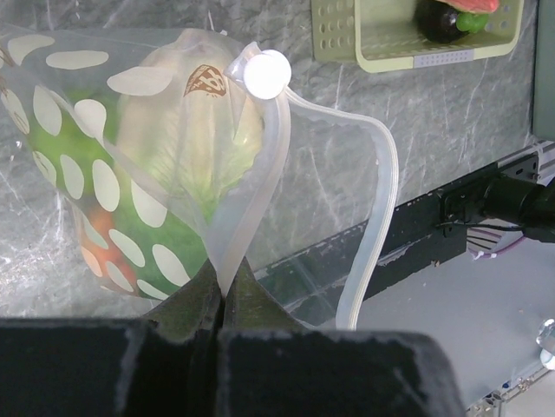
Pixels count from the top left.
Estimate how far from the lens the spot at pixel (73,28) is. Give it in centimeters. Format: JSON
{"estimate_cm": 29.1}
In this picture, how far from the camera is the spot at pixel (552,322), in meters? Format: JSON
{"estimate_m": 0.816}
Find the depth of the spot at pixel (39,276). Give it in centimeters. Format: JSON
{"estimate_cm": 33.1}
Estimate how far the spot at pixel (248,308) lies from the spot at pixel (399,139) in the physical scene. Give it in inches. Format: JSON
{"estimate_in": 17.5}
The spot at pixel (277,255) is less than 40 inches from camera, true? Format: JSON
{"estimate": true}
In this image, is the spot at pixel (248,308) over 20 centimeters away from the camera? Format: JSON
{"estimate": false}
